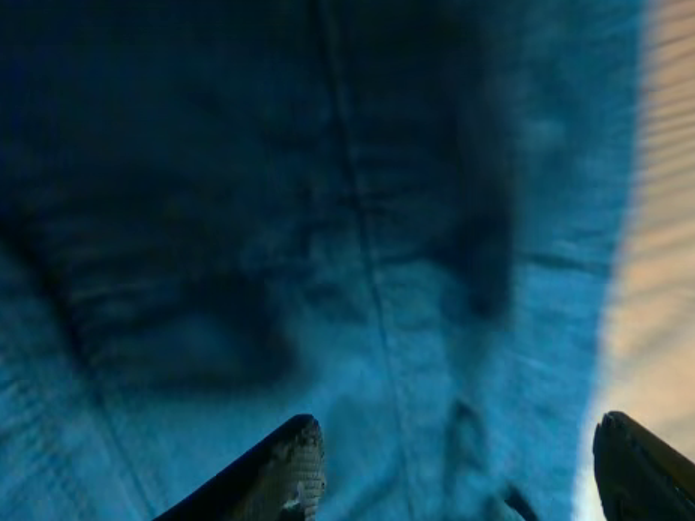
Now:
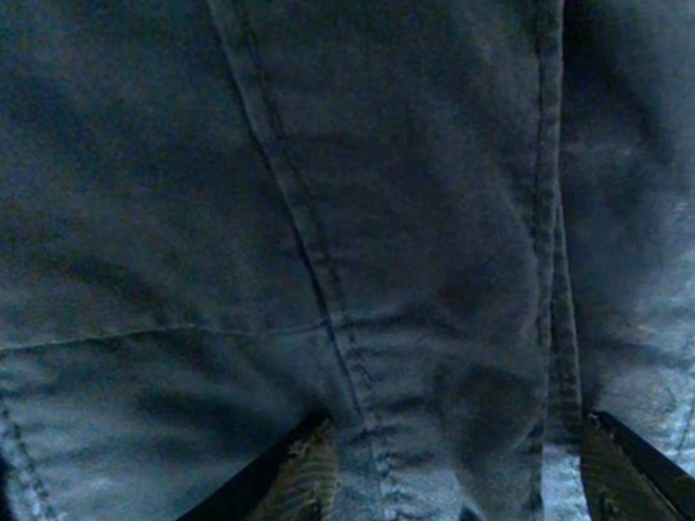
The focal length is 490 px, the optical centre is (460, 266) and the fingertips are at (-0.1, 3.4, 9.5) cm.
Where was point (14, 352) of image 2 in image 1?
[112, 296]
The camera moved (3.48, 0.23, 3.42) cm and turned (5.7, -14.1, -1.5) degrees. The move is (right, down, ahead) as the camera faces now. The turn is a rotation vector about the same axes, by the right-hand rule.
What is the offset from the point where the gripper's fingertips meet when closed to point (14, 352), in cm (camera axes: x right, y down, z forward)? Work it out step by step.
Match in image 1: (112, 296)
Lens distortion: small
Corrected for the turn = (112, 296) rotated by (-5.7, 14.1, 1.5) degrees = (266, 332)
Parallax in x = 266 - 14 = 252 px
Pixels from centre = 266 - 460 = -194 px
Depth = (focal length × move right - pixels from centre × move ahead) / parallax = (490 × 3.48 - (-194) × 3.42) / 252 = (1705.2 - (-663.48)) / 252 = 2368.68 / 252 = 9.4 cm
Right of the camera ≈ -8.7 cm
Down from the camera ≈ 1.7 cm
Offset = (right, down, depth) - fingertips = (-8.7, 1.7, 9.4) - (-0.1, 3.4, 9.5) = (-8.6, -1.7, -0.1) cm
Is that point where the fingertips would close? no
